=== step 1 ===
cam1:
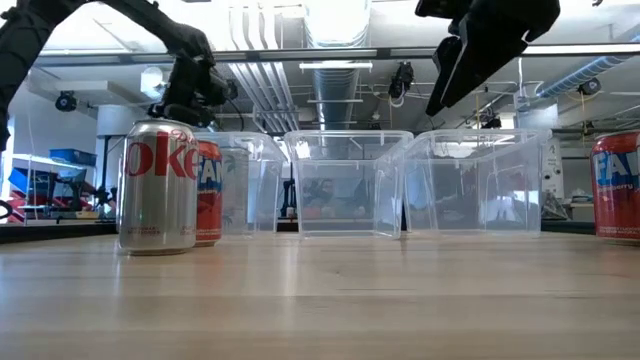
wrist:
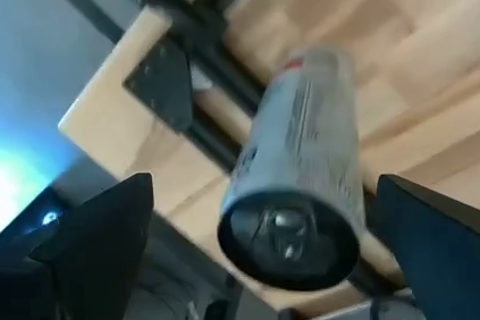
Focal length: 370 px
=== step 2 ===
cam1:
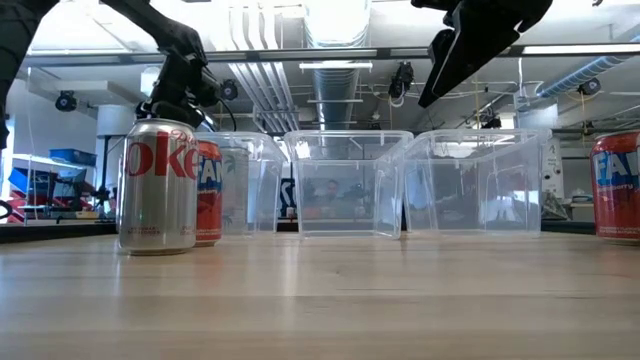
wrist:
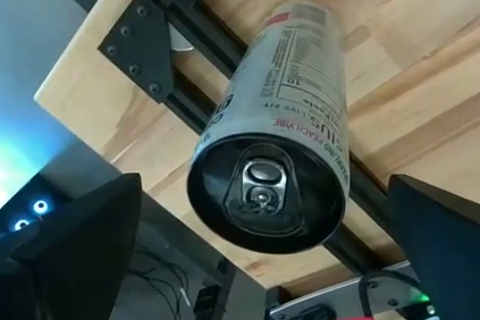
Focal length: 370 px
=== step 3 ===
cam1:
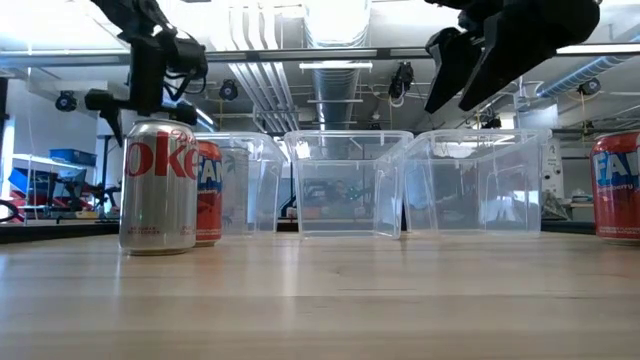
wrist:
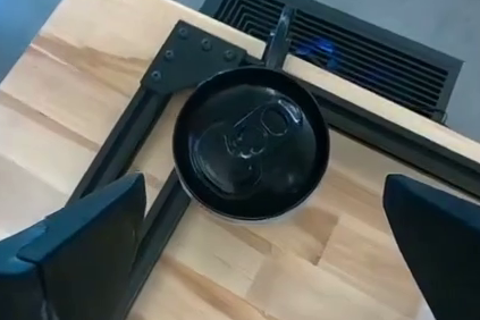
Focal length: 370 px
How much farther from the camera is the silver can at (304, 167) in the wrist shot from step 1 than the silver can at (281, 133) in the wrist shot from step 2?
27 millimetres
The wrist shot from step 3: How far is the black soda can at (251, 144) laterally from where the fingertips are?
4 millimetres left
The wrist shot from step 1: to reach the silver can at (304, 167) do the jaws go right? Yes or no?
yes
